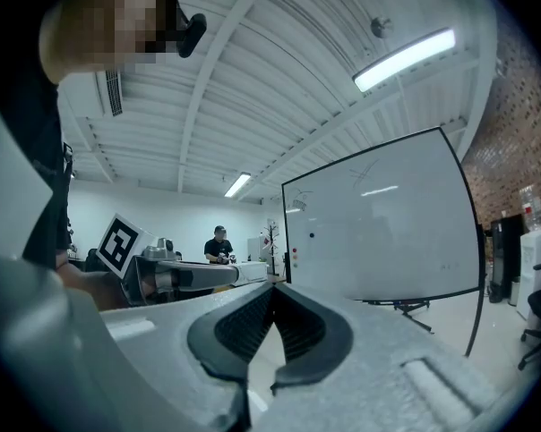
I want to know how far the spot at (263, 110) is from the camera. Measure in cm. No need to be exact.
156 centimetres
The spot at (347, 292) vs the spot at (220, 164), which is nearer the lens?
the spot at (347, 292)
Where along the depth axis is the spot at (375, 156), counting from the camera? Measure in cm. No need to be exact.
64 centimetres
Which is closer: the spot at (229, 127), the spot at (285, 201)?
the spot at (285, 201)
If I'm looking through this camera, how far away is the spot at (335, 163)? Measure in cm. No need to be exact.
82 centimetres
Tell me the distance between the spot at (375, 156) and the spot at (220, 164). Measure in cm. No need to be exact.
274 centimetres
